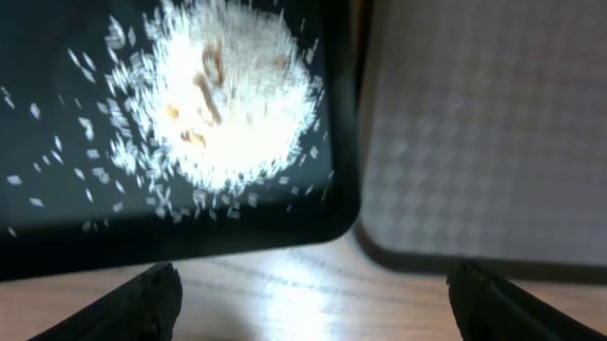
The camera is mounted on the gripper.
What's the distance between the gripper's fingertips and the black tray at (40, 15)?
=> 22.8 cm
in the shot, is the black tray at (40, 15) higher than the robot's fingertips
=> yes
